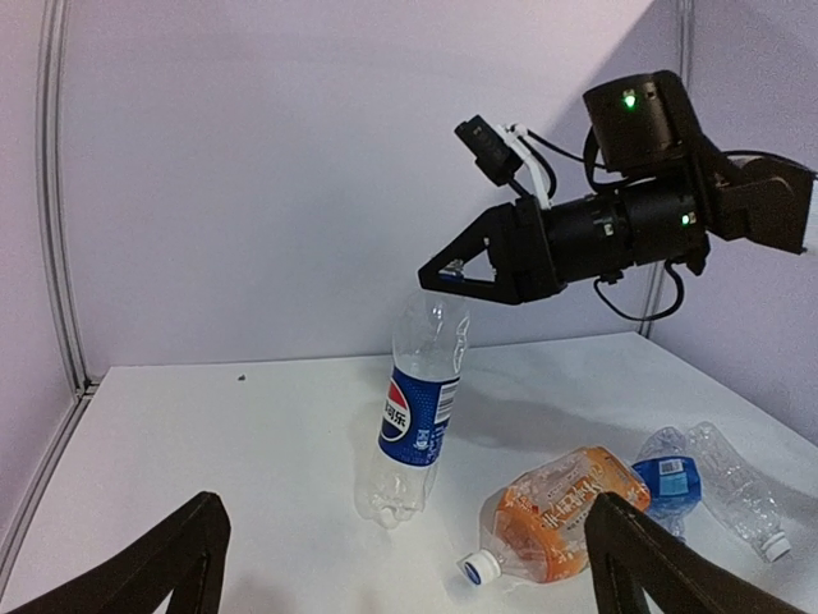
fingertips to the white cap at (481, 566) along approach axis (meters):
0.136
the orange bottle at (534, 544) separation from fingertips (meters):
0.316
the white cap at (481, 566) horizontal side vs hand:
right
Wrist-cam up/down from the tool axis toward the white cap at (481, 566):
down
